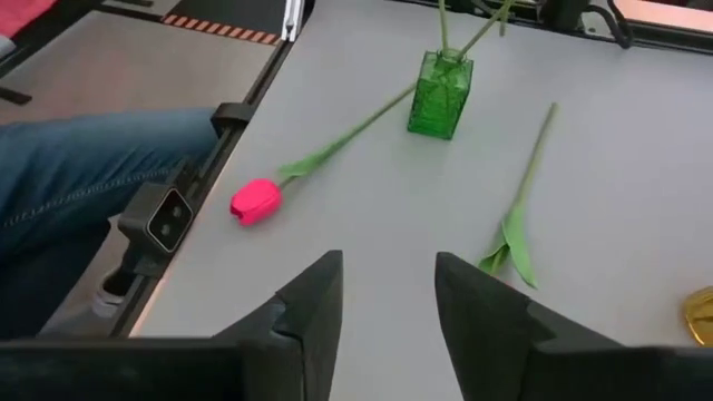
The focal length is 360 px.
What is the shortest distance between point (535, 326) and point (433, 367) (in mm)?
235

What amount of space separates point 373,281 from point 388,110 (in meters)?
0.209

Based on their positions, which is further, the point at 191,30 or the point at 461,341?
the point at 191,30

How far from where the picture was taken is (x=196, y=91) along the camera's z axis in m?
1.654

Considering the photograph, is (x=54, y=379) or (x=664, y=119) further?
(x=664, y=119)

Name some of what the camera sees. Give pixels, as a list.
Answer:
- green ribbed glass vase (439, 95)

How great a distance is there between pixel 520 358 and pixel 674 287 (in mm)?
363

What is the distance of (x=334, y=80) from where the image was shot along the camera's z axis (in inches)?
17.58

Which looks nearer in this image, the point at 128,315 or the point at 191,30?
the point at 128,315

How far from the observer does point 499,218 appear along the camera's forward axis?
13.71 inches

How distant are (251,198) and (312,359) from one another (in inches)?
10.60

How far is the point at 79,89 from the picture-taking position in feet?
5.360

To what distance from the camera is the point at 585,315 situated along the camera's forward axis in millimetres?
300

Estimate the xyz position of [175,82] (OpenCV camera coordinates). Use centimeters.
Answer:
(-85.9, -56.2, 168.3)

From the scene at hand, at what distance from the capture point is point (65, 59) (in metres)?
1.748

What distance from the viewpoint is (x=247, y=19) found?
2010 mm

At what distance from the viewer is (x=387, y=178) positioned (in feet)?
1.206

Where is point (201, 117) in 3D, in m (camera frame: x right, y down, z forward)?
(-0.277, -0.150, 0.632)
